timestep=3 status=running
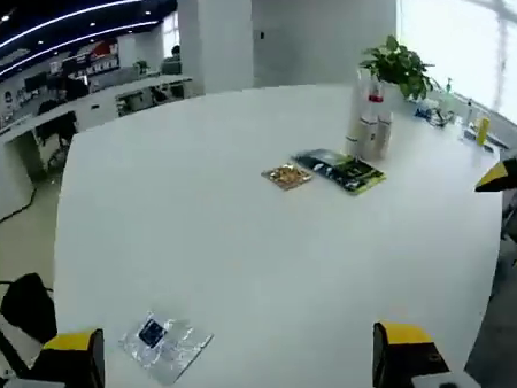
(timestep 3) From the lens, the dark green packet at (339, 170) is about 15.9 inches away.
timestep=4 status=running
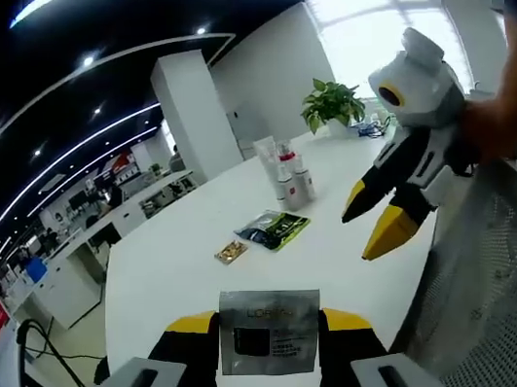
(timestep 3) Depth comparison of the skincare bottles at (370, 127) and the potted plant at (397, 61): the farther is the potted plant.
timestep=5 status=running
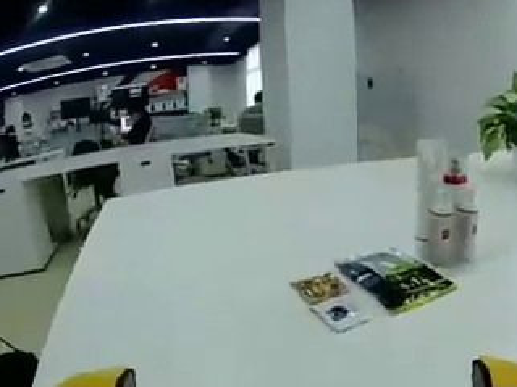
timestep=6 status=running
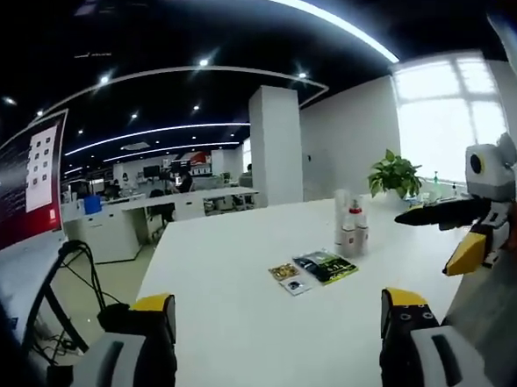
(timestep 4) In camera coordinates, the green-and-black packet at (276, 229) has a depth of 17.1 inches.
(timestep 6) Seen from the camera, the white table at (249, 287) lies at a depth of 14.2 inches.
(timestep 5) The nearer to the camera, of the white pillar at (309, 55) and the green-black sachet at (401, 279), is the green-black sachet.
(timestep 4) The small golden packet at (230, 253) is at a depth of 16.4 inches.
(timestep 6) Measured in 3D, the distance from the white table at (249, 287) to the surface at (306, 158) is 145.6 inches.
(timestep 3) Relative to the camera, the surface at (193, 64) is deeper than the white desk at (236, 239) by 85.1 inches.
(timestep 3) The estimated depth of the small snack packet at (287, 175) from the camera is 15.4 inches.
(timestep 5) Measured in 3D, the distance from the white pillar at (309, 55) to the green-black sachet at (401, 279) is 102.6 inches.
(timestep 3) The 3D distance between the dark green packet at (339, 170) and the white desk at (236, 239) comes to 9.2 inches.
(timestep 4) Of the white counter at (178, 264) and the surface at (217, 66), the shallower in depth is the white counter at (178, 264).
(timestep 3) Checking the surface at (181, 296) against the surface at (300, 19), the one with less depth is the surface at (181, 296).
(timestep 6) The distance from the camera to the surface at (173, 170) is 180.6 inches.
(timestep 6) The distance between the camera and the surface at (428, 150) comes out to 59.6 inches.
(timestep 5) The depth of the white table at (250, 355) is 12.2 inches.
